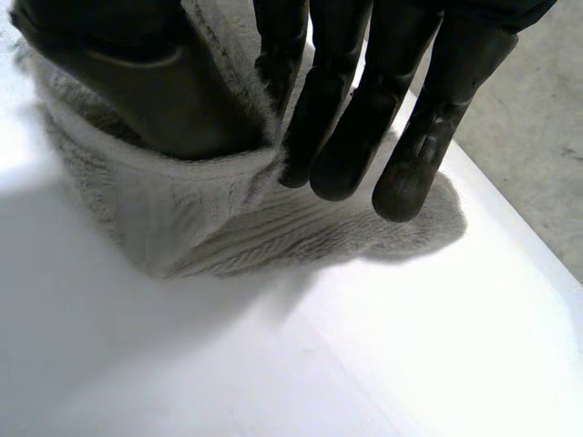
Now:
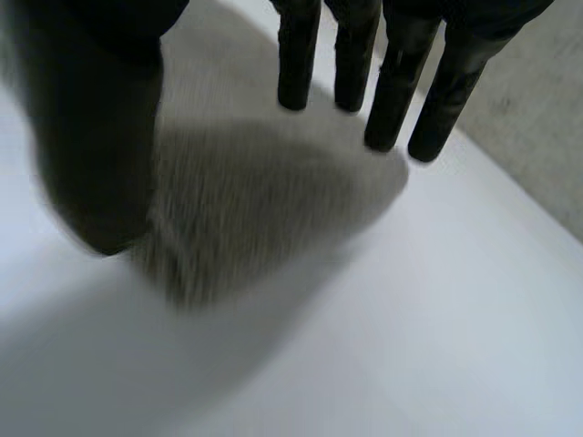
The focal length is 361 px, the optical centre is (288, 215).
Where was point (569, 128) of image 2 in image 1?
[514, 96]
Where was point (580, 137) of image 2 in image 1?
[523, 105]
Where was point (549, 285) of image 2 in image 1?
[487, 246]
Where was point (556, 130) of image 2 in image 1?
[502, 97]
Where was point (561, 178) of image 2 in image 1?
[502, 145]
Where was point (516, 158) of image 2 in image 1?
[463, 124]
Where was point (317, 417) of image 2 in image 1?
[263, 380]
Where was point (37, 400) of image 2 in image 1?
out of view
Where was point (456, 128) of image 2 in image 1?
[409, 90]
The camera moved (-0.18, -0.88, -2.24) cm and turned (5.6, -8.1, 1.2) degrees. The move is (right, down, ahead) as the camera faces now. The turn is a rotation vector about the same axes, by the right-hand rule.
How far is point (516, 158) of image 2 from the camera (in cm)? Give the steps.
In image 1: (463, 124)
Lens distortion: small
Corrected for the turn = (463, 124) rotated by (-5.6, 8.1, -1.2) degrees = (525, 150)
Parallax in x = 525 − 516 = 9 px, too small to triangulate
Depth ≈ 56.9 cm
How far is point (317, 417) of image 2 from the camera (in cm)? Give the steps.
In image 1: (263, 380)
Lens distortion: small
Corrected for the turn = (263, 380) rotated by (-5.6, 8.1, -1.2) degrees = (318, 425)
Parallax in y = 425 − 417 = 8 px, too small to triangulate
Depth ≈ 19.9 cm
